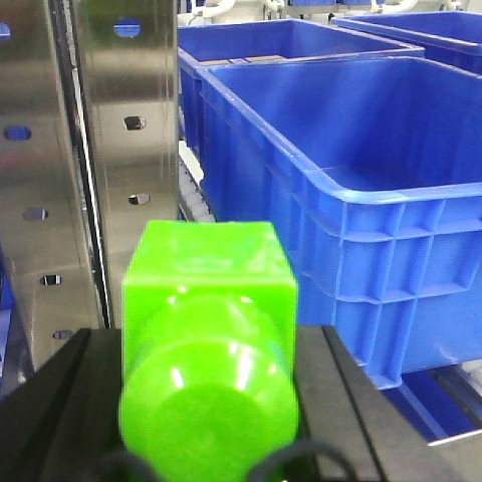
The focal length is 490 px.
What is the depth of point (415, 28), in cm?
112.6
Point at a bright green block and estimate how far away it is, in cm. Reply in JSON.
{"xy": [210, 404], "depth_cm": 8.1}
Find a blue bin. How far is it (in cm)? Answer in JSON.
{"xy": [388, 178], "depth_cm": 74.0}
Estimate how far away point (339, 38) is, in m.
0.978
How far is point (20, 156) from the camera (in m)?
0.257
